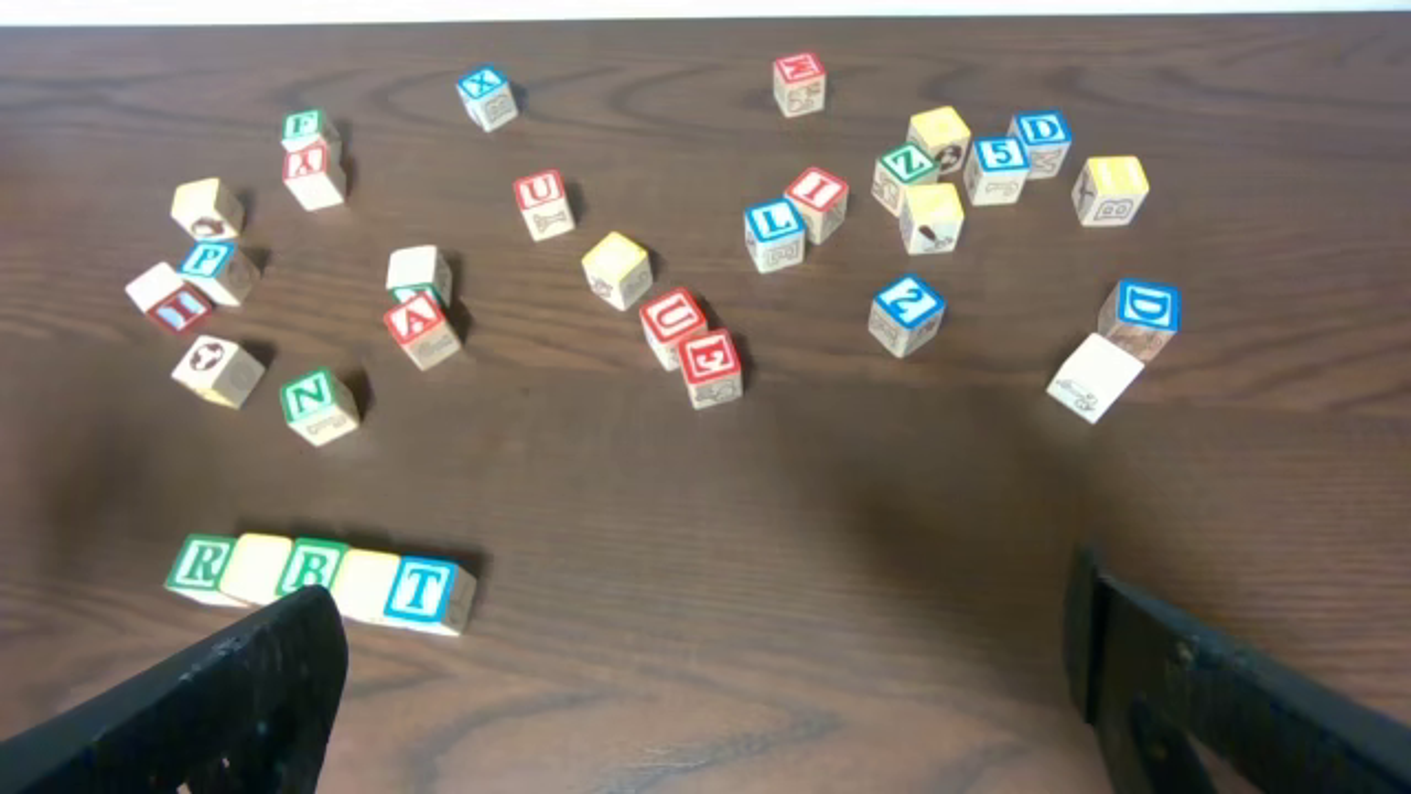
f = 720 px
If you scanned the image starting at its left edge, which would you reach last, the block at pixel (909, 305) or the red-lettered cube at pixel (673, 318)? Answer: the block
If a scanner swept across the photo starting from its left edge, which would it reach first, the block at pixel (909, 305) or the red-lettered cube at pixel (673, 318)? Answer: the red-lettered cube
